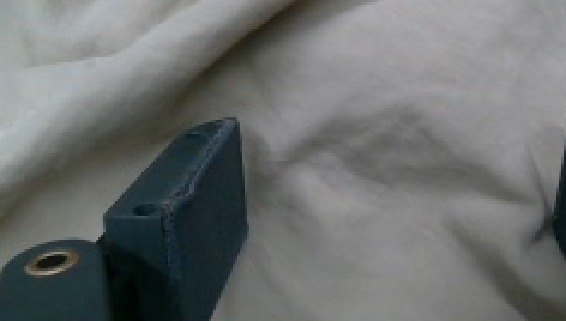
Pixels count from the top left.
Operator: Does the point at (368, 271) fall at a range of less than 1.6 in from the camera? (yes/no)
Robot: No
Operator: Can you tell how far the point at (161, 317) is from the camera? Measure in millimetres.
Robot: 66 mm
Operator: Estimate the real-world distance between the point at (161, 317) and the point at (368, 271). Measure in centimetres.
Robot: 3.8 cm
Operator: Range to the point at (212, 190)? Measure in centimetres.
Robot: 7.6 cm
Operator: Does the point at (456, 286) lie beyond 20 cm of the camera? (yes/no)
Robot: No
